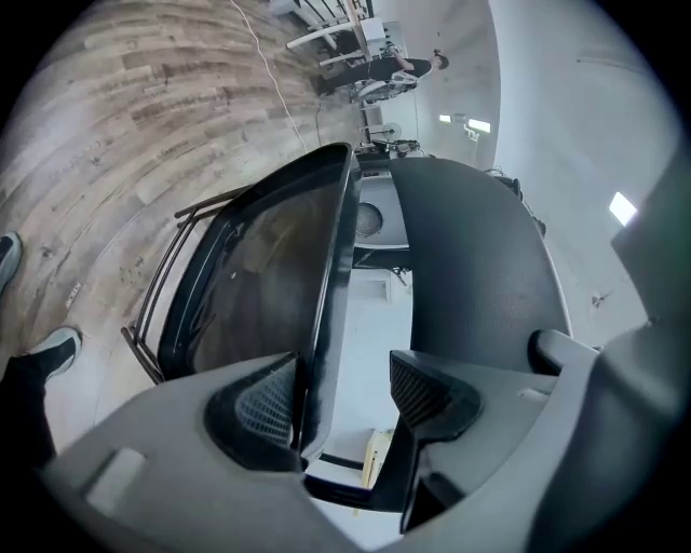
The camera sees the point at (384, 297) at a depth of seven feet.
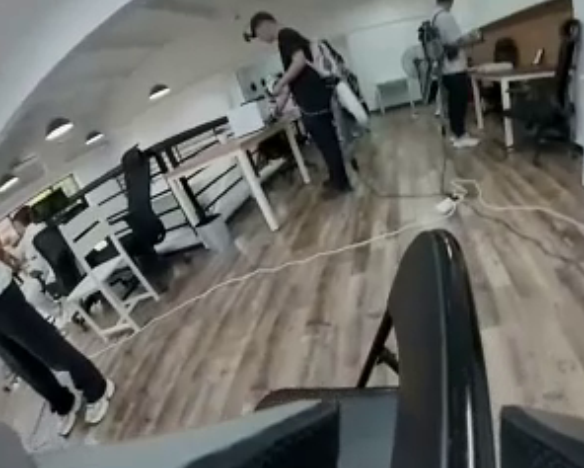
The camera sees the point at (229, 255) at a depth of nine feet.
